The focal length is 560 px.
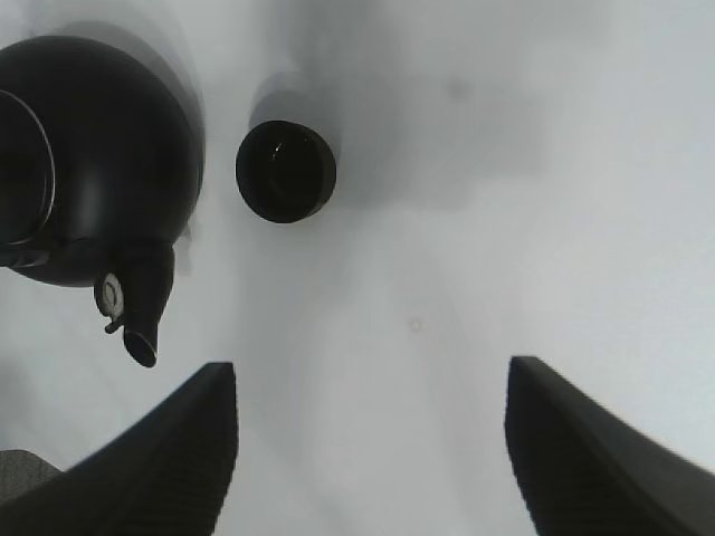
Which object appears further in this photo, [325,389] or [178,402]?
[325,389]

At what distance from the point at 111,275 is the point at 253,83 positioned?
125 millimetres

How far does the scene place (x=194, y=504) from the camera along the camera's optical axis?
0.310 feet

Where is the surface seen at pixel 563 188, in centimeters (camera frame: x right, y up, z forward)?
(9.4, 2.8, 25.7)

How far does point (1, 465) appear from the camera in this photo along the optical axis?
416mm

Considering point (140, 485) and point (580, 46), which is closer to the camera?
point (140, 485)

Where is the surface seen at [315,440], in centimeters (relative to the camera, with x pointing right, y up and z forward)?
(-2.4, -11.0, 32.2)

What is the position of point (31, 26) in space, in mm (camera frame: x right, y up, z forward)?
(-199, 136, 345)

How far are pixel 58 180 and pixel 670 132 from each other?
0.254 m

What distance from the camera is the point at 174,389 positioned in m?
0.351

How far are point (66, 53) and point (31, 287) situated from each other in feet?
0.629

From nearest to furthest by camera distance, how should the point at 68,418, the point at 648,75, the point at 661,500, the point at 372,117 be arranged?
the point at 661,500 < the point at 648,75 < the point at 372,117 < the point at 68,418

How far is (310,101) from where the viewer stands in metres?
0.292

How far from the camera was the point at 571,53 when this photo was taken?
0.247 m

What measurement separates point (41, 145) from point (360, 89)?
145 millimetres

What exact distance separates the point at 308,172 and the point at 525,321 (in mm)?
131

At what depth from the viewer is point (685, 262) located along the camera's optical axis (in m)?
0.245

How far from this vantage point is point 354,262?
297 millimetres

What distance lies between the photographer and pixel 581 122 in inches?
9.85

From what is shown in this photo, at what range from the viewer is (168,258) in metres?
0.275

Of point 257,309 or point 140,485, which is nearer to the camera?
point 140,485

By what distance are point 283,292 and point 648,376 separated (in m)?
0.187

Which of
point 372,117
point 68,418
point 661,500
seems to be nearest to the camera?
point 661,500
